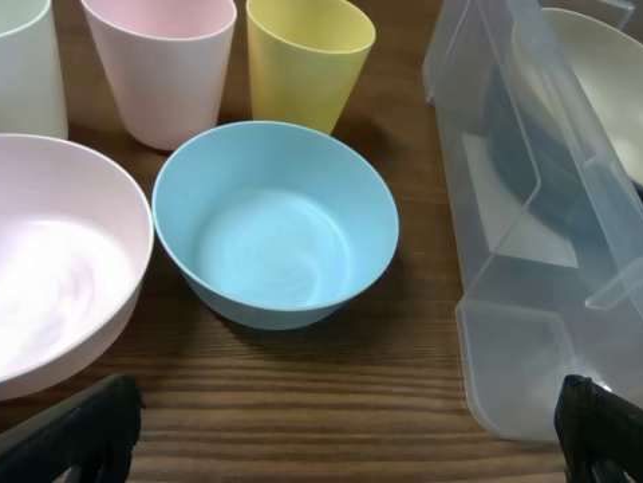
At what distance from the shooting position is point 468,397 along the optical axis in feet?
0.731

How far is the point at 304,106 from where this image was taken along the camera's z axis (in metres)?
0.270

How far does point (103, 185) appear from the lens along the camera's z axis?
21.7 centimetres

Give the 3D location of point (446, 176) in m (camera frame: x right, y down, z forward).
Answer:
(0.095, -0.049, 0.324)

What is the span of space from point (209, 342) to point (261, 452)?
0.186 feet

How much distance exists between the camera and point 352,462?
195 millimetres

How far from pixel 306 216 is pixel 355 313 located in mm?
69

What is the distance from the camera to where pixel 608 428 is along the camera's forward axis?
0.073 metres

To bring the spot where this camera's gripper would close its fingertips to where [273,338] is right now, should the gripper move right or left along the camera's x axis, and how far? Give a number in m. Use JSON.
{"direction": "left", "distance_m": 0.029}

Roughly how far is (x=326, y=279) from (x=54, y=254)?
0.455 feet

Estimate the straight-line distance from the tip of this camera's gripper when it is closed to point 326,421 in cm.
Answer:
11.9

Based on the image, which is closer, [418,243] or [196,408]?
[196,408]

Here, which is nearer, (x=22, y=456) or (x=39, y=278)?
(x=22, y=456)

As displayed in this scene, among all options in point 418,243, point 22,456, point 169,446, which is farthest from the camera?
point 418,243

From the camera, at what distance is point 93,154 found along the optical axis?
212 mm

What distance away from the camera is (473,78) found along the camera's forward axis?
291mm

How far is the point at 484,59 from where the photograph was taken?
10.75 inches

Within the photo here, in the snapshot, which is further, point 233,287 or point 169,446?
point 233,287

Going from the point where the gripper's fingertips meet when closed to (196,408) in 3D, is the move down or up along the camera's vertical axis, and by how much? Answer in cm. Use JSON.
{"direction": "down", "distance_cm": 4.0}

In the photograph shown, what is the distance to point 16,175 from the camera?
8.57 inches

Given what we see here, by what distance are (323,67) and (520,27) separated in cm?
10.8

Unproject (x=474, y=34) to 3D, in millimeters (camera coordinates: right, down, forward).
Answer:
(105, -142, 290)

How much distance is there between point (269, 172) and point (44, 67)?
0.401 ft

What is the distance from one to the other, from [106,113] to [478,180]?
0.246 m

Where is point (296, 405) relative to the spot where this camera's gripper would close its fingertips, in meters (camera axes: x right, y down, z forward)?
(-0.017, 0.043, 0.110)

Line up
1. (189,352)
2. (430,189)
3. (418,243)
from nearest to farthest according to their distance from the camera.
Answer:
(189,352) → (418,243) → (430,189)

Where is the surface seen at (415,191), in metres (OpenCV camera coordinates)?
(0.068, -0.036, 0.307)
